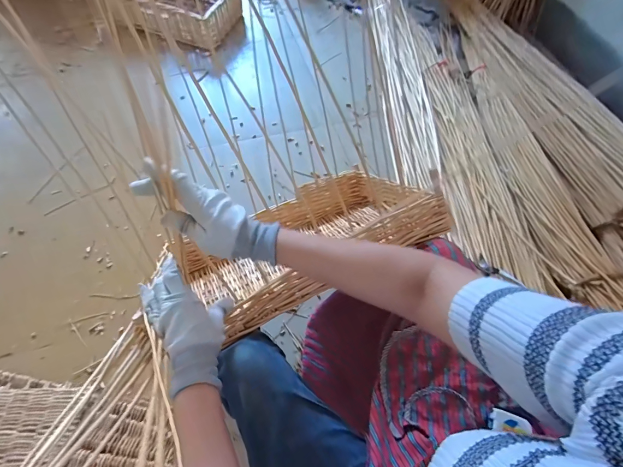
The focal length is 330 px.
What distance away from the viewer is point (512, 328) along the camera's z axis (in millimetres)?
264

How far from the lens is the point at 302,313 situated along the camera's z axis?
0.956 meters

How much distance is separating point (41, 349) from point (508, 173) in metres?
1.526

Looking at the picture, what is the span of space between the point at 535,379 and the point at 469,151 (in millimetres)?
1111

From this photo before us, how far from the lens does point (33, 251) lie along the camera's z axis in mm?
987

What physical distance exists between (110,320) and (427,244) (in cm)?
85.7

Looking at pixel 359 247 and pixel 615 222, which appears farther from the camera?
pixel 615 222

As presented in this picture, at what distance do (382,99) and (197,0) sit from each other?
40.22 inches

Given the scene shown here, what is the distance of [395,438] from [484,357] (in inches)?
11.72

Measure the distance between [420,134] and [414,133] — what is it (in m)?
0.022

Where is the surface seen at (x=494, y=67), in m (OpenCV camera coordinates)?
(0.754, -0.681, 1.343)

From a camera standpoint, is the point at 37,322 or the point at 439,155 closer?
the point at 37,322

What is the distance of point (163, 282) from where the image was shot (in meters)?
0.453

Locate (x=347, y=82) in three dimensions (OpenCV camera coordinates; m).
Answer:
(0.151, -0.635, 1.373)

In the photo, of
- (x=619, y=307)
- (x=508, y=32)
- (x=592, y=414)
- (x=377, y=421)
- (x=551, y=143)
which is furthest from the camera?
(x=508, y=32)

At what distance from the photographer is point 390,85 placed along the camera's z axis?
132.4 cm

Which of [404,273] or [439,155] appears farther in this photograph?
[439,155]

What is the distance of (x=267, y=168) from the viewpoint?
1.150 m

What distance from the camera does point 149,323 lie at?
44.2 centimetres

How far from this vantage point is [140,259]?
0.921 m

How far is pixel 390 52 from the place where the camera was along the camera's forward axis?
1.395 m

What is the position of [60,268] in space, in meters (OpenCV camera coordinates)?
(-0.750, 0.103, 0.974)

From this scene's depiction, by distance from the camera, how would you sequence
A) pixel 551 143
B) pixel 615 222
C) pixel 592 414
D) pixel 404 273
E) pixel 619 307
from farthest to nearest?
pixel 551 143, pixel 615 222, pixel 619 307, pixel 404 273, pixel 592 414
